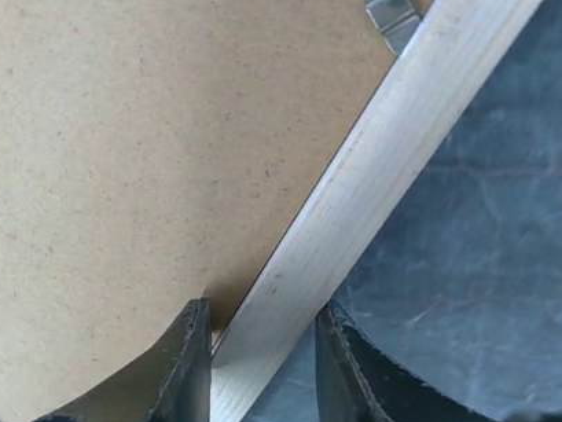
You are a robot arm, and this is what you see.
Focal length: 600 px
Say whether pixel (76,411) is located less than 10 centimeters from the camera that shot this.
Yes
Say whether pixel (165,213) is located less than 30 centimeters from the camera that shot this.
Yes
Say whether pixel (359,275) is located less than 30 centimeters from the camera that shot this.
Yes
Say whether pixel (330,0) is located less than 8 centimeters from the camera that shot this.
No
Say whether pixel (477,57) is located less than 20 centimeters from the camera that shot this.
Yes
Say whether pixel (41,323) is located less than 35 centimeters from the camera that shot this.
Yes
